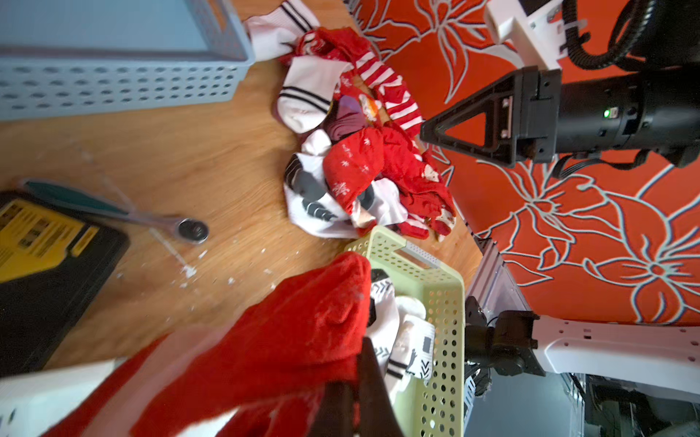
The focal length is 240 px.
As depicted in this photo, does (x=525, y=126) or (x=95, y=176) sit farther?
(x=95, y=176)

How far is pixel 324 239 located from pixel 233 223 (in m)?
0.132

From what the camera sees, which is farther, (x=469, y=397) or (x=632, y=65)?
(x=469, y=397)

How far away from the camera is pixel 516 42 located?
228 millimetres

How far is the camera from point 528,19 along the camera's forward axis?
0.211 metres

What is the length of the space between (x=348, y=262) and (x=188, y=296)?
245mm

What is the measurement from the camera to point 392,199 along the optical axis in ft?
1.430

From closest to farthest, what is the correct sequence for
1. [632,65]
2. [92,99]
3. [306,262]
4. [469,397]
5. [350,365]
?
[350,365] → [632,65] → [92,99] → [306,262] → [469,397]

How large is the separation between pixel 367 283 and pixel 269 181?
0.962 ft

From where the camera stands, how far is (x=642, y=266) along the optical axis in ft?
1.684

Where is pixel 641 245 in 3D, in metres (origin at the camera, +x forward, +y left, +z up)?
(0.501, -0.589, -0.066)

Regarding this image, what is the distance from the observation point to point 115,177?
25.5 centimetres

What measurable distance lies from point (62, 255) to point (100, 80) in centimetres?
15.0

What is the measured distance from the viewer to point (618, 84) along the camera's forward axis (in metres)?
0.187

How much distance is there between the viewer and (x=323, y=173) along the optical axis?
368 mm

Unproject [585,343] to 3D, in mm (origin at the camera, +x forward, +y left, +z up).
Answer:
(344, -326, -175)

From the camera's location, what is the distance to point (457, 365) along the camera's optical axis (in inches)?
14.26

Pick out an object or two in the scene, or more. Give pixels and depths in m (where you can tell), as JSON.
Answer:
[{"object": "red sock", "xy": [295, 341]}, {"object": "green basket", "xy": [443, 302], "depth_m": 0.426}]
